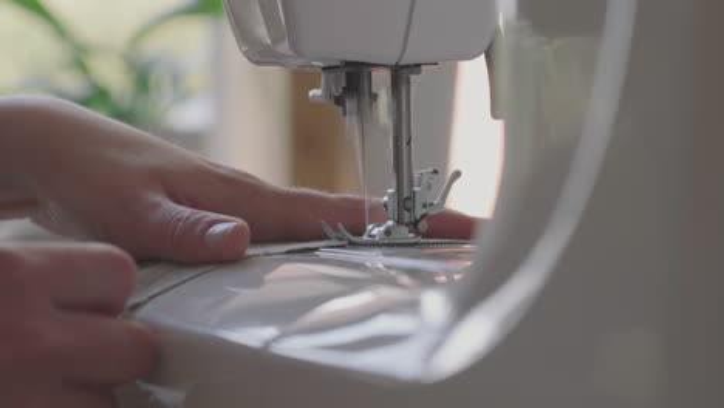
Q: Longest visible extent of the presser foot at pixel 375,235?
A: 3.2 centimetres
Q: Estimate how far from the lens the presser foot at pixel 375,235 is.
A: 49.4 centimetres
